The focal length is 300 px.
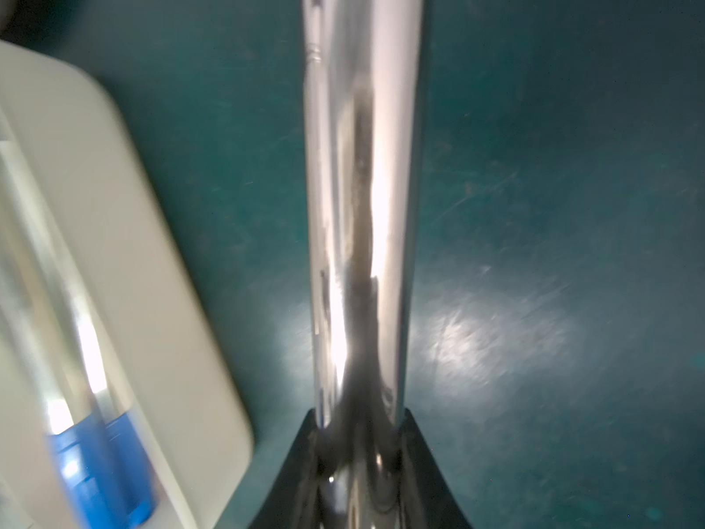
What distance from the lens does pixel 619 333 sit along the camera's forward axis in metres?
0.17

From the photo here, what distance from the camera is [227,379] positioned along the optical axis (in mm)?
262

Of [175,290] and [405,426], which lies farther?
[175,290]

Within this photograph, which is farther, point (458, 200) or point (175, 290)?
point (175, 290)

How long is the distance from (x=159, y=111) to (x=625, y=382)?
345 millimetres

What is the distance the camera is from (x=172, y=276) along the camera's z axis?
23.2 centimetres

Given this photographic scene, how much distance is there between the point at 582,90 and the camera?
0.14 meters

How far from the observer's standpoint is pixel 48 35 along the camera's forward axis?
9.03 inches

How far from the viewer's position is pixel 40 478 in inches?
11.77

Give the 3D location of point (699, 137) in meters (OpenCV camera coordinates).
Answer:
(0.159, -0.054, 0.134)

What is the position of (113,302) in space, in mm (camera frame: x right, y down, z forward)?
(-149, 22, 185)

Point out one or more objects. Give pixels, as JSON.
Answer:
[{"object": "small hoe", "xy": [361, 206]}]

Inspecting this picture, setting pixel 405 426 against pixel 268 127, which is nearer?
pixel 405 426

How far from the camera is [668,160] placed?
14.0cm

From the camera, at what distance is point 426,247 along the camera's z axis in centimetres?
18.4

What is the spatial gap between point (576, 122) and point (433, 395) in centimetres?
17.2

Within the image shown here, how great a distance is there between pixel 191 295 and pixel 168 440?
0.10 meters

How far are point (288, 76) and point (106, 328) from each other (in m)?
0.18
